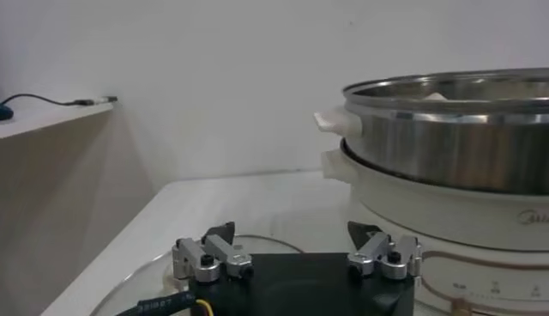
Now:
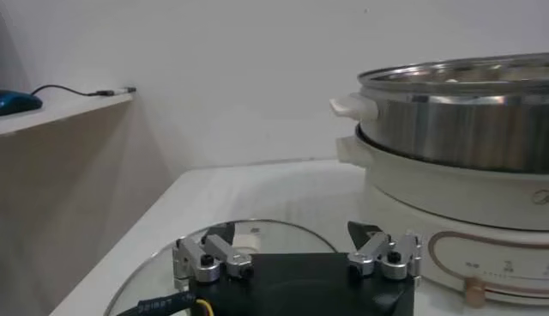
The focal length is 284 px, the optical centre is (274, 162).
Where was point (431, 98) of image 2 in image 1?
[416, 115]
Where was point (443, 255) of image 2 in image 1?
[429, 275]
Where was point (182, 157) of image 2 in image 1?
[165, 168]
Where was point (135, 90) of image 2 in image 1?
[116, 99]
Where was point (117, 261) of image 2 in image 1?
[91, 282]
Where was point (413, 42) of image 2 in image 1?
[398, 55]
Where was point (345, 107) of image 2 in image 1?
[329, 122]
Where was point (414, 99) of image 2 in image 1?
[398, 115]
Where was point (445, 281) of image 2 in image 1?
[432, 302]
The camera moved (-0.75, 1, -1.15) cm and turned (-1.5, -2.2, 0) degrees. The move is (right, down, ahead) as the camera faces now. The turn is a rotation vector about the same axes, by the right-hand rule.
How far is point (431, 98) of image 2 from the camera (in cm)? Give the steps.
In image 1: (416, 115)
Lens distortion: small
Corrected for the turn = (416, 115) rotated by (1.5, 2.2, 0) degrees = (431, 106)
Parallax in y = 106 − 98 = 8 px, too small to triangulate
Depth by eye ≈ 24.6 cm
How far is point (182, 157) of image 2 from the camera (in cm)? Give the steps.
In image 1: (165, 168)
Lens distortion: small
Corrected for the turn = (165, 168) rotated by (1.5, 2.2, 0) degrees = (177, 161)
Parallax in x = 177 − 182 = -5 px, too small to triangulate
Depth by eye ≈ 73.8 cm
